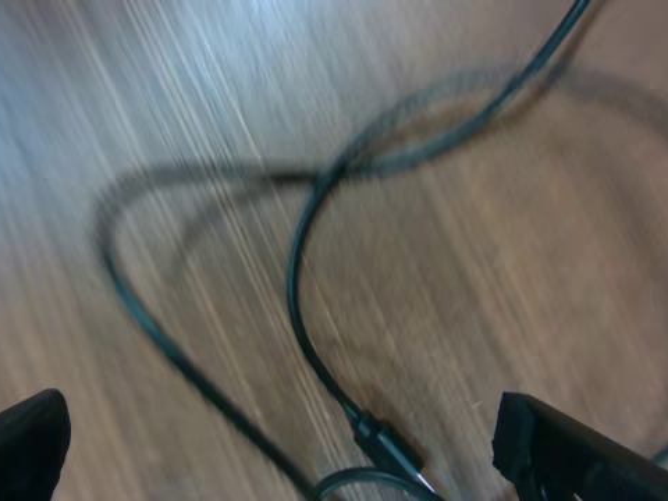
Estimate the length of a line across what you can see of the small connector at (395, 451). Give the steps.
Physical span ≈ 1.2 cm
Opposite edges: (379, 468), (406, 442)
Span in the image = √((406 - 379)² + (468 - 442)²) = 37 px
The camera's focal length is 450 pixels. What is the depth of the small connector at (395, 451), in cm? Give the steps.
Distance from the camera = focal length · physical span / span in the image = 450 · 1.2 / 37 = 14.6 cm
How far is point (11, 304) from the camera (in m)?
0.153
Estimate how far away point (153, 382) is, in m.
0.151
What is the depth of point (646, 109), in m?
0.151
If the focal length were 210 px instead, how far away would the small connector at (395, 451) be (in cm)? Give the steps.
Distance from the camera = focal length · physical span / span in the image = 210 · 1.2 / 37 = 6.8 cm
